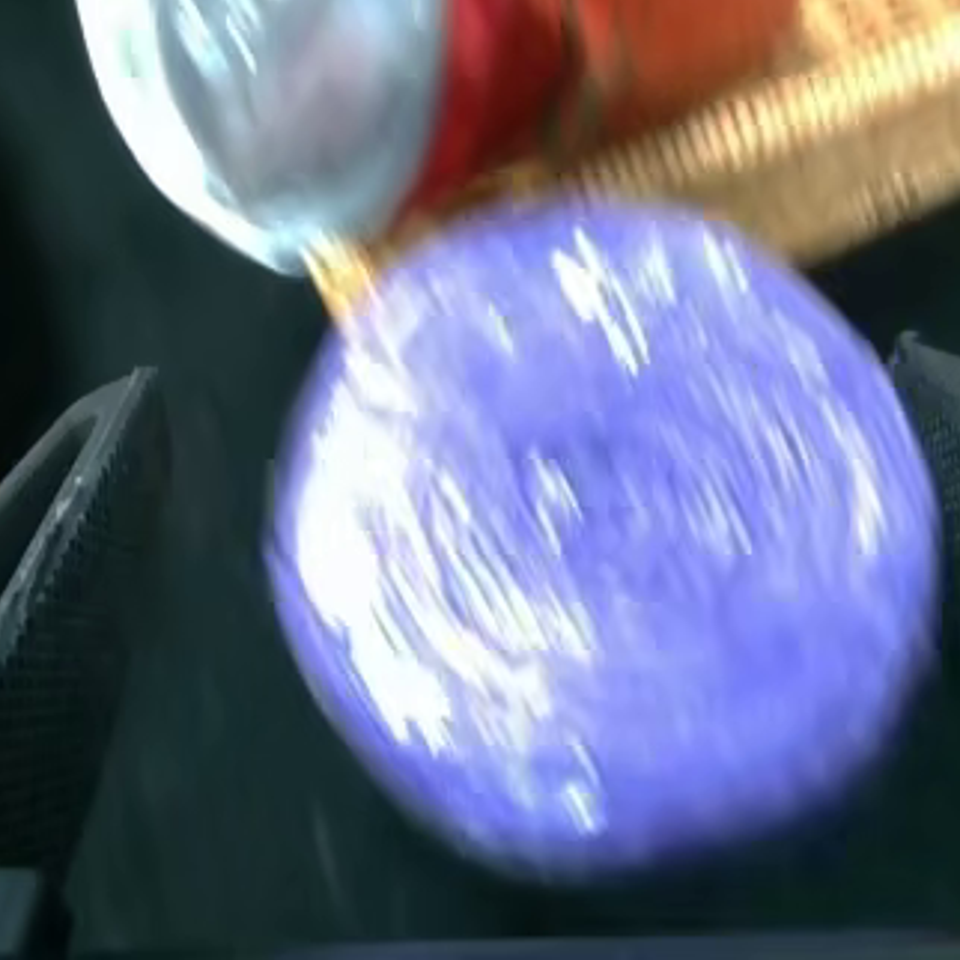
### Find the depth of the purple roll at 600,553.
Somewhere near 8.7 cm.

### Grasp planning: width of the purple roll at 600,553?
I'd estimate 6.1 cm.

### what is distance of the red soda can at 362,40 to the camera
Around 10.0 cm.

